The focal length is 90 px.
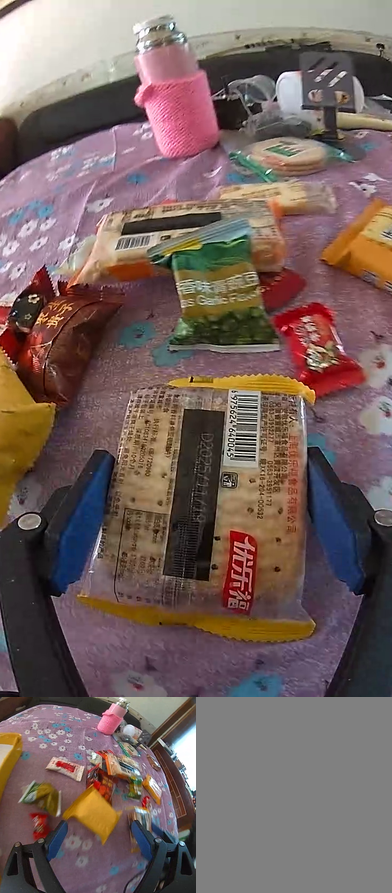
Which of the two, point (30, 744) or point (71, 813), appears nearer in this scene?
point (71, 813)

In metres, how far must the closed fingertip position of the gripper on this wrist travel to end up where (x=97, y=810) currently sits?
0.01

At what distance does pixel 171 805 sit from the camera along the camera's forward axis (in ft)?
1.01

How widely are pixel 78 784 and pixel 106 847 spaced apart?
12.9 cm

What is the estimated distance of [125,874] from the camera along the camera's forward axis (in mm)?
129

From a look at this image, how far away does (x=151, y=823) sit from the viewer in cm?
19.2

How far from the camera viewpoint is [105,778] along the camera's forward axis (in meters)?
0.18

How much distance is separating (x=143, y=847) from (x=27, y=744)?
0.29 meters

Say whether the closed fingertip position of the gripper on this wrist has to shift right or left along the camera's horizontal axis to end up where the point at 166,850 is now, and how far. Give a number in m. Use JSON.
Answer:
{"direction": "right", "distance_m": 0.053}

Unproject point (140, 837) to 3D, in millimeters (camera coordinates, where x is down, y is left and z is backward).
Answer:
(43, -43, -80)

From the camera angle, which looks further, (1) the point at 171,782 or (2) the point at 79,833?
(1) the point at 171,782

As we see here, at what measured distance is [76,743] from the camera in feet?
0.74

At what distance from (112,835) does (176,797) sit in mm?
955

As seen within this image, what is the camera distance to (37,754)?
6.22 inches

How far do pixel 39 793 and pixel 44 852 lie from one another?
0.08m

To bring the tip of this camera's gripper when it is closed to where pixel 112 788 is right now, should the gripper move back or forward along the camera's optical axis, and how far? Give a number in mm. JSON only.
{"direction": "forward", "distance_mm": 46}

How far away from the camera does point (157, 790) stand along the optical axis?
285mm

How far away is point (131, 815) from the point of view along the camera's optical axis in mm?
187

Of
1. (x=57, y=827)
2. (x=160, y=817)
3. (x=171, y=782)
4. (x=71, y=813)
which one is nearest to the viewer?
(x=57, y=827)

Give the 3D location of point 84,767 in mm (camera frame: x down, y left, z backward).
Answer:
(-62, 29, -201)

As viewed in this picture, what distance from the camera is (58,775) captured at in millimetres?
163

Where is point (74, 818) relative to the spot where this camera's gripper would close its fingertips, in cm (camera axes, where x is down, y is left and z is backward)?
(0.2, 3.9, -1.5)

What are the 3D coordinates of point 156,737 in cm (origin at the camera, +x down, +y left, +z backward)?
(-98.5, -99.8, -112.0)

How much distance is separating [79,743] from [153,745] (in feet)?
4.78

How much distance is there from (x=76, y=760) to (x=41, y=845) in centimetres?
18.6

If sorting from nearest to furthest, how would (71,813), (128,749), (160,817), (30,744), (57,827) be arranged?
(57,827), (71,813), (30,744), (160,817), (128,749)

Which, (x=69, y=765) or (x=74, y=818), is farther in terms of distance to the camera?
(x=69, y=765)
